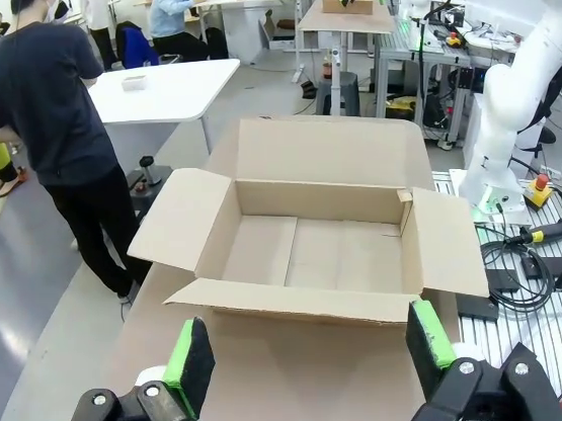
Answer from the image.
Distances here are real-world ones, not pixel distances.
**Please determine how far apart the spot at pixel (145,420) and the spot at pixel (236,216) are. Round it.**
My estimate is 67 cm.

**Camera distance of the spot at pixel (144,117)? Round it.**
Approximately 125 cm.

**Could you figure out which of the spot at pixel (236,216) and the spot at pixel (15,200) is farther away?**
Looks like the spot at pixel (15,200).

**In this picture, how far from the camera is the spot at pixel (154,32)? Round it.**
Its depth is about 334 cm.

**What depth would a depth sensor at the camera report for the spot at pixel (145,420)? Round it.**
I'd estimate 10 cm.

